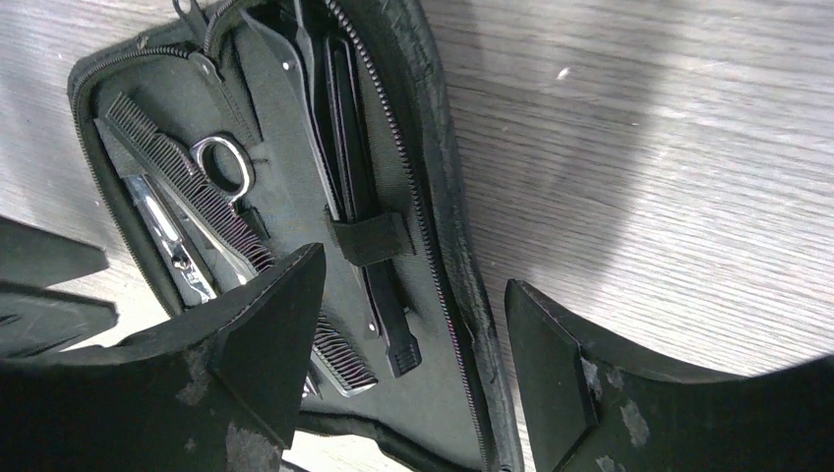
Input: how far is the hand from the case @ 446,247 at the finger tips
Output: 29mm
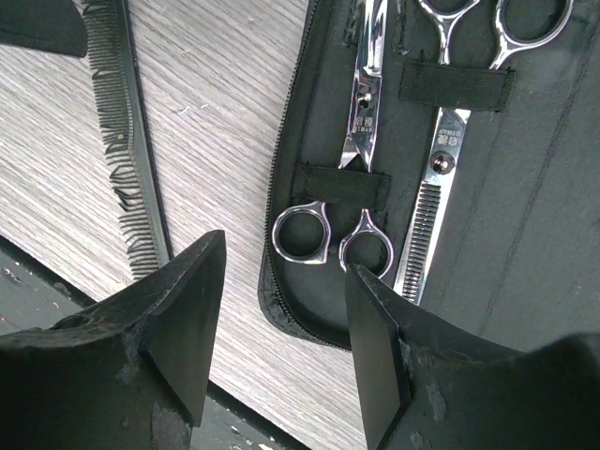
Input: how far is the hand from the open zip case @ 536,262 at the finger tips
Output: 111mm
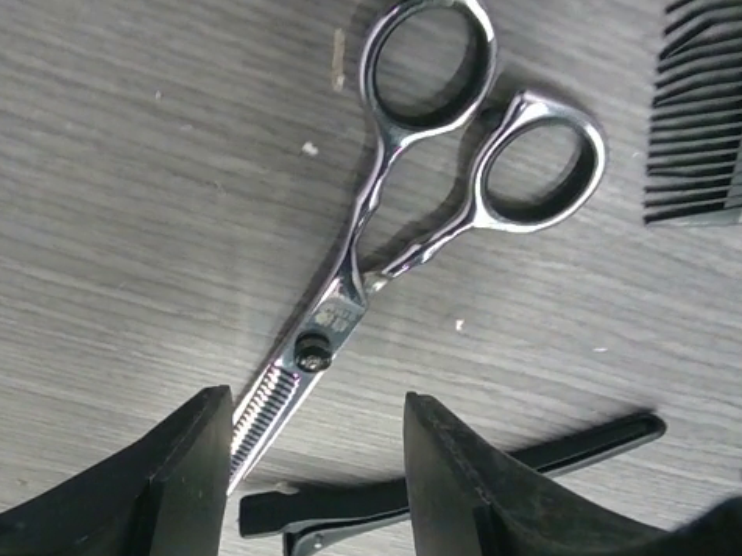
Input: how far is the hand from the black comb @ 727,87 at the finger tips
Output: 103mm
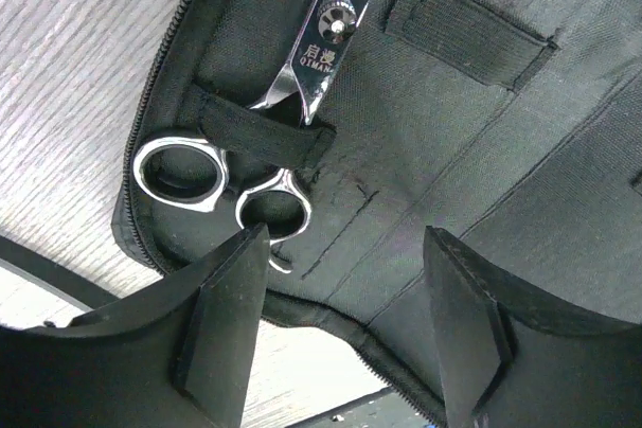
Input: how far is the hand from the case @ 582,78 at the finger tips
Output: 83mm
